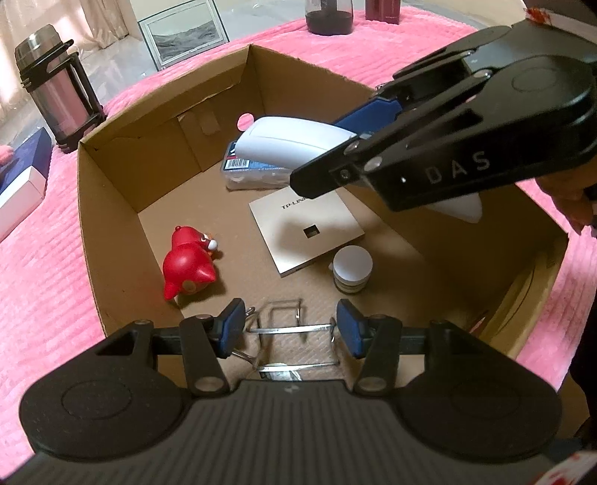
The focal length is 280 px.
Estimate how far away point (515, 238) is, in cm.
13.1
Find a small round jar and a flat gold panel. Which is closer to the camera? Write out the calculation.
Small round jar: pixel (353, 270), depth ≈ 20.6 cm
Flat gold panel: pixel (306, 231), depth ≈ 25.6 cm
Comparison: 20.6 < 25.6
Answer: small round jar
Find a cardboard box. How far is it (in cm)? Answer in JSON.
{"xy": [111, 238], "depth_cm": 17.8}
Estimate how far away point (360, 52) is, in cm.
47.2
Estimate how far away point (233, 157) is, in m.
0.290
